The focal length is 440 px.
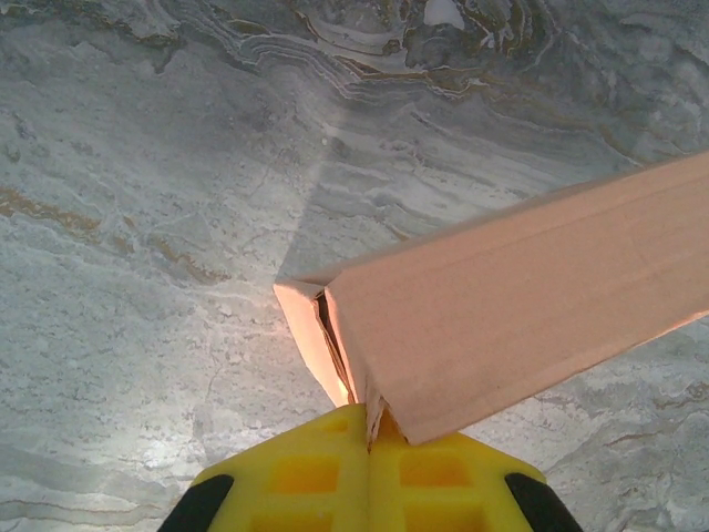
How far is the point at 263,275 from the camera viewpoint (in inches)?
7.45

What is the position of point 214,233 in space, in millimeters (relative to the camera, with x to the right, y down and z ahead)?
(-61, -14, 183)

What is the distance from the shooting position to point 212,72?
182 millimetres

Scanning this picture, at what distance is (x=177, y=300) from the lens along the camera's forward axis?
0.180 m

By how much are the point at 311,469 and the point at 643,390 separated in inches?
9.74

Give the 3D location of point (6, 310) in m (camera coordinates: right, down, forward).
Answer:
(-0.135, 0.017, 0.164)

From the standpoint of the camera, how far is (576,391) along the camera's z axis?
0.234 m

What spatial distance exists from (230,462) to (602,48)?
0.895ft

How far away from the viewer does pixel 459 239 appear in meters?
0.107

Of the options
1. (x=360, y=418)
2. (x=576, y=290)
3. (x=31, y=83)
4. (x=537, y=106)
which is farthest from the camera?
(x=537, y=106)

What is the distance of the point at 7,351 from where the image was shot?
164mm

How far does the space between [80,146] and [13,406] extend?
10.3cm

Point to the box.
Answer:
(521, 299)

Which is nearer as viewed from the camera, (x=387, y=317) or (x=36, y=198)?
(x=387, y=317)

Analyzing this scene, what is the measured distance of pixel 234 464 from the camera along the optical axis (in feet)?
0.217

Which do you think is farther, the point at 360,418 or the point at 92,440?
the point at 92,440

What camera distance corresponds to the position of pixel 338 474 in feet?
0.214

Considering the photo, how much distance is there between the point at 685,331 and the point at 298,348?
0.750 feet
